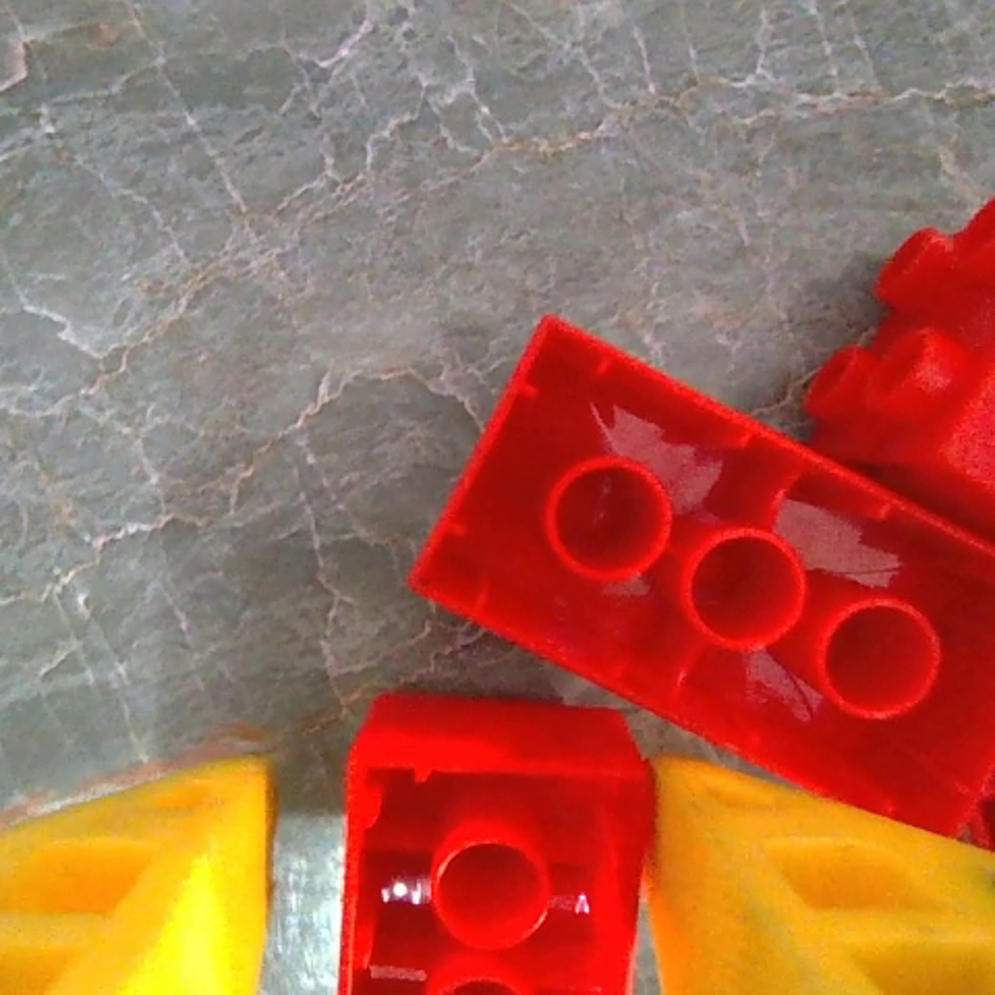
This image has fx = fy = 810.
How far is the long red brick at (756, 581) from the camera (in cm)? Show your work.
Actual span ≈ 3.2 cm
Edge pixels: (682, 726), (820, 456)
Apparent span = √((820 − 682)² + (726 − 456)²) = 303 px
Distance = focal length × actual span / apparent span = 810 × 3.2 / 303 = 8.6 cm
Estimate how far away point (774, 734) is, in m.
0.09
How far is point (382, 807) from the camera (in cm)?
8.8
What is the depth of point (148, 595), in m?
0.11
